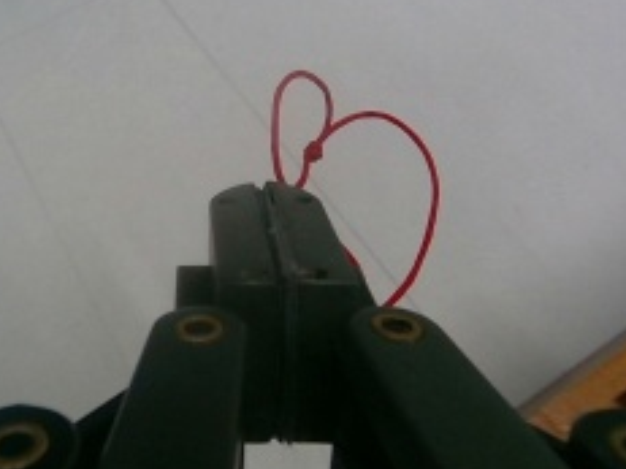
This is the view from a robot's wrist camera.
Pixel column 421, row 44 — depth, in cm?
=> 25.8 cm
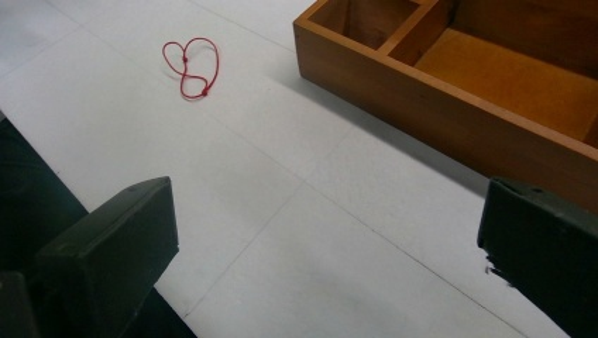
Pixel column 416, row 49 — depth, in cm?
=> 22.3 cm
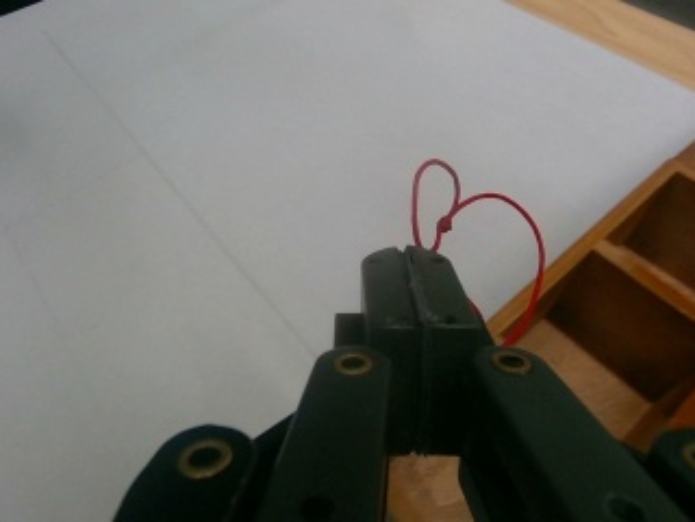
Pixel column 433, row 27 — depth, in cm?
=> 36.5 cm
